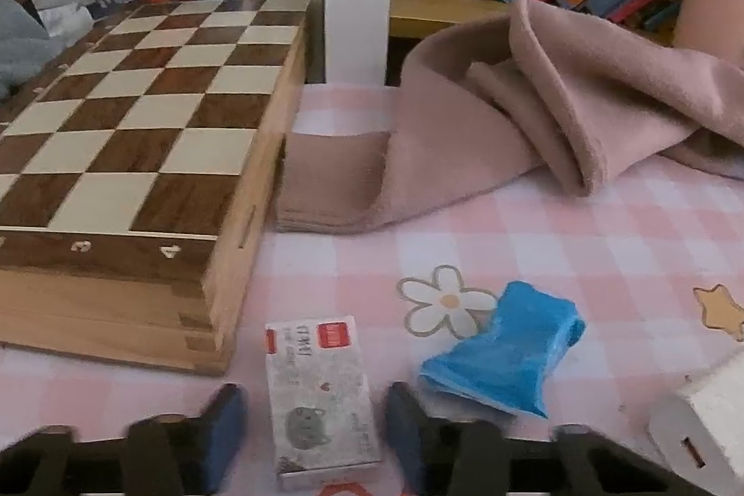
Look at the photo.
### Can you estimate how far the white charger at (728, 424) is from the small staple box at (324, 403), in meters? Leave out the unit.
0.137

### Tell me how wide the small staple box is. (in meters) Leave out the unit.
0.031

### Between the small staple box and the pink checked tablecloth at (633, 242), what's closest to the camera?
small staple box

